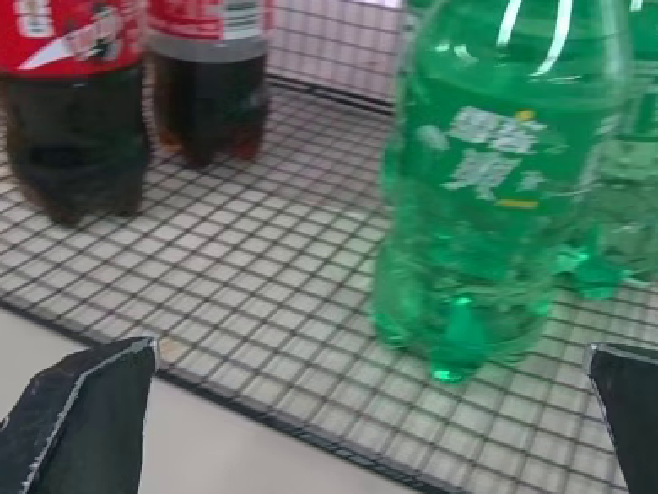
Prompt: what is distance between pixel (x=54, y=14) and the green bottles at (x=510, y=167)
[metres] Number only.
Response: 0.181

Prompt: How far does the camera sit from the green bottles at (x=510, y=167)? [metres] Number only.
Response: 0.183

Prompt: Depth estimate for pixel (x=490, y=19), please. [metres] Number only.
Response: 0.178

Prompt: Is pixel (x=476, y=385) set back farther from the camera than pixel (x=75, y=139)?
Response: No

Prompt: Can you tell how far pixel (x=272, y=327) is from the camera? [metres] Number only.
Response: 0.248

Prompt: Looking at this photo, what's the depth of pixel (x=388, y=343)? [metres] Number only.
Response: 0.246

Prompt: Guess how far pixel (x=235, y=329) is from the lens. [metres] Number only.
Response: 0.245

